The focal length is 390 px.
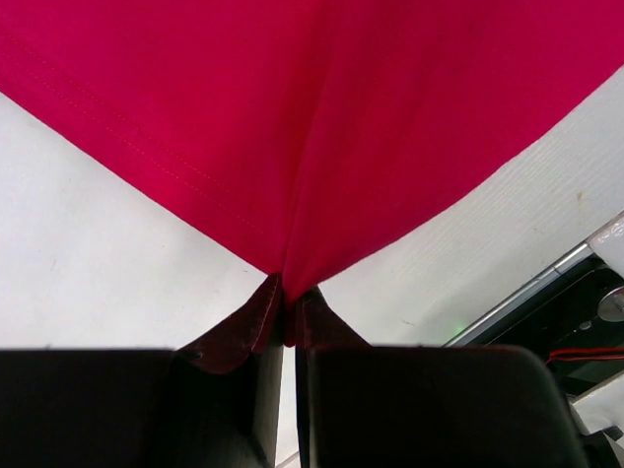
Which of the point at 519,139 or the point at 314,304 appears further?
the point at 519,139

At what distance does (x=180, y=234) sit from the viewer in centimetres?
21.6

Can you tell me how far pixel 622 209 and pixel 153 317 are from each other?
281 millimetres

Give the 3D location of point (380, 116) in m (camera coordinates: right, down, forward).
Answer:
(0.029, -0.050, 0.167)

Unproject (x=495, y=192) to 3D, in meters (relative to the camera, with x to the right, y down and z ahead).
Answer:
(0.095, -0.021, 0.200)

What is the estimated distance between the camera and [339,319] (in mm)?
97

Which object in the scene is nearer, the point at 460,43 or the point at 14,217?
the point at 460,43

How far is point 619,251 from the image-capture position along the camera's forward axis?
0.712 feet

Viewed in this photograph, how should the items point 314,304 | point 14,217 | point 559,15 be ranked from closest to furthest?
point 314,304 → point 559,15 → point 14,217

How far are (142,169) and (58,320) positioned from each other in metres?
0.138

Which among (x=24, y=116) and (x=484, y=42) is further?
(x=24, y=116)

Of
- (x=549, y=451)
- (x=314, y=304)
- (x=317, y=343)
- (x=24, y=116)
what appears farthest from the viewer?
(x=24, y=116)

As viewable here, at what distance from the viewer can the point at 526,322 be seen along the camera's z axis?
25.0 cm

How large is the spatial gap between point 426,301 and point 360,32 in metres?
0.159

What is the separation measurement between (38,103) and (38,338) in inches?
6.73

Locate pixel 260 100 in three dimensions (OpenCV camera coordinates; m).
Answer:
(-0.023, -0.060, 0.175)

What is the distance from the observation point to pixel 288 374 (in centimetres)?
27.6

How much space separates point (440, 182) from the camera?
0.617 ft

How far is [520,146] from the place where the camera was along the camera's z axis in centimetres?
18.6

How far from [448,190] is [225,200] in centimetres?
11.3

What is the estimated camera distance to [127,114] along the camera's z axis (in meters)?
0.181

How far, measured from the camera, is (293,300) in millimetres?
129

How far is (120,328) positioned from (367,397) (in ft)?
0.869
